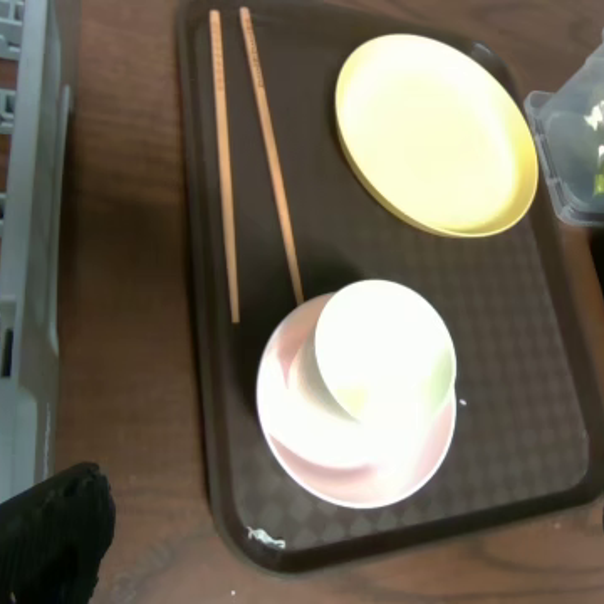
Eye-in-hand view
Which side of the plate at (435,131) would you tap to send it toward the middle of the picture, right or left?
Right.
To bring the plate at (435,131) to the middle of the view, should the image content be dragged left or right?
Left.
